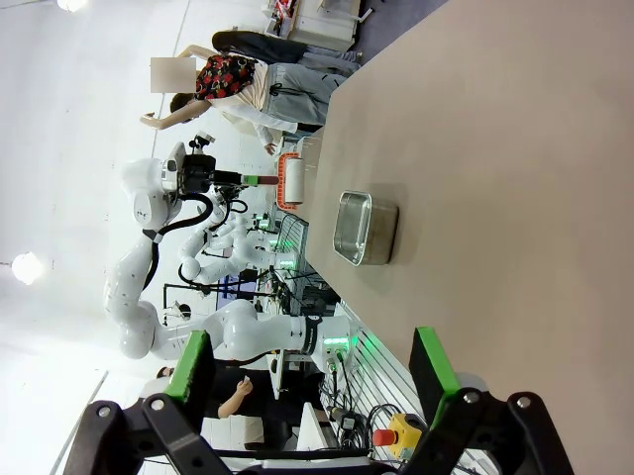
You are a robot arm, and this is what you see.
From this vantage point, how far off is pixel column 550, row 70? Answer: Roughly 285 mm.
Quick one: depth of pixel column 513, row 386? Answer: Roughly 298 mm.
Looking at this photo, what's the depth of pixel column 64, row 94? Answer: Roughly 3614 mm.
Depth estimate for pixel column 500, row 33, please. Answer: Roughly 358 mm.
Which one is more in the foreground, pixel column 39, row 181 or pixel column 562, row 379? Answer: Pixel column 562, row 379.
Does the gap between the lens and pixel column 102, row 102 exceed 2000 mm? (yes/no) Answer: Yes.
